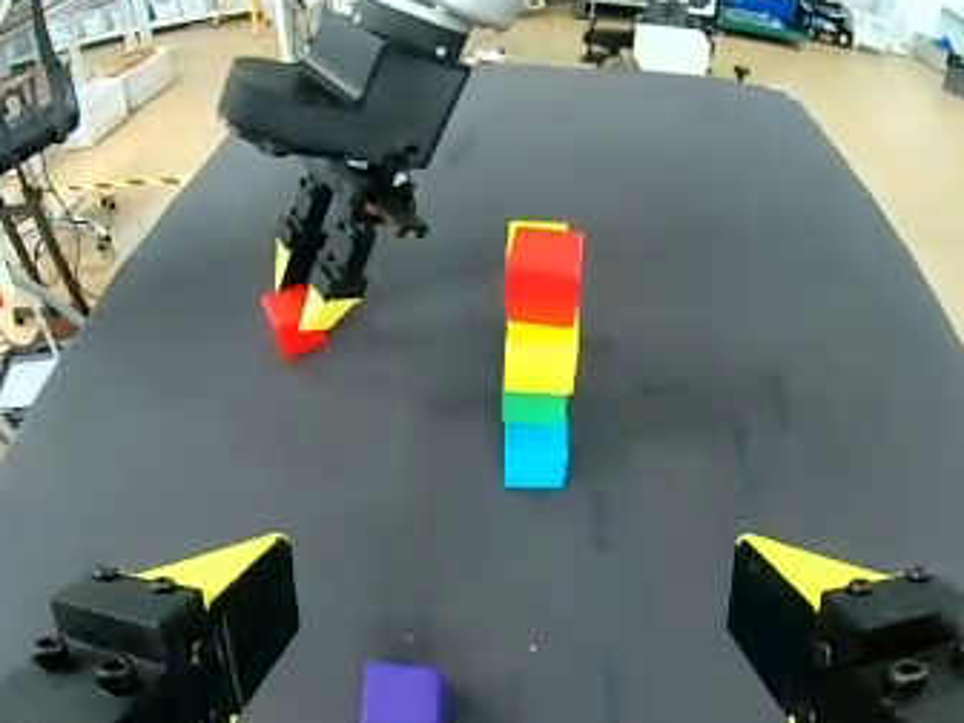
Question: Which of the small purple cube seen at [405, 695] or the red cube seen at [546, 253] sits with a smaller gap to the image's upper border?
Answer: the red cube

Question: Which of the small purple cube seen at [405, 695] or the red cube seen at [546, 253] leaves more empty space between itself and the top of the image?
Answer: the small purple cube

